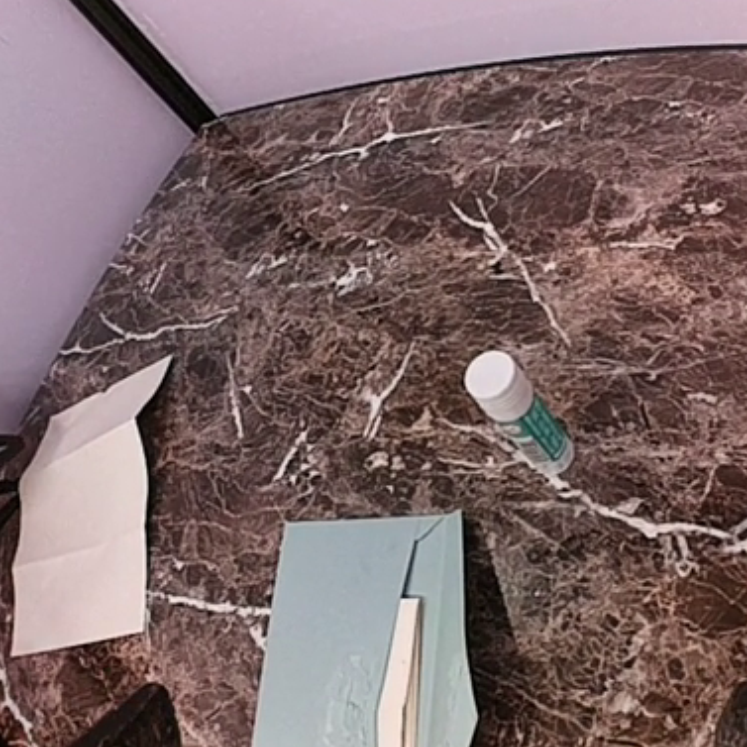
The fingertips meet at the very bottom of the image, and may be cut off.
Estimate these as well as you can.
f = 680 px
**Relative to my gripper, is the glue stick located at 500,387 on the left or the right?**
Right

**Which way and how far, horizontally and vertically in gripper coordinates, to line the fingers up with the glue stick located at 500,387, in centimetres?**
Right by 2.2 centimetres and down by 3.6 centimetres

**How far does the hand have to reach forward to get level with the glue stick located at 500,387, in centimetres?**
19.3 centimetres

